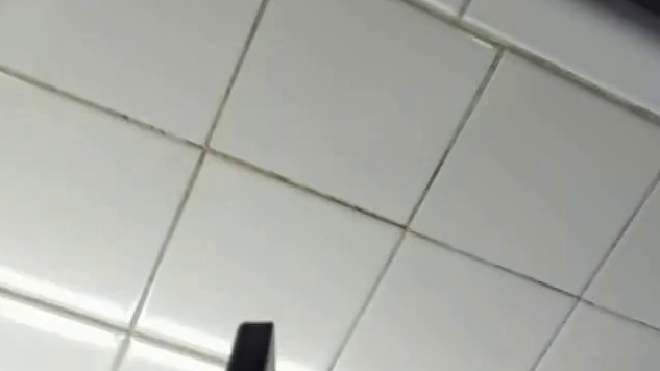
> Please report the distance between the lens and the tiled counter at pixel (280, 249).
15.8 inches
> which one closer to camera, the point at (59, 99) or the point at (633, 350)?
The point at (59, 99)
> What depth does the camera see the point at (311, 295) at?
16.2 inches
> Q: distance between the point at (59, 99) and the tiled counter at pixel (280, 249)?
5.1 inches
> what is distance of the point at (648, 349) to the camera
17.2 inches
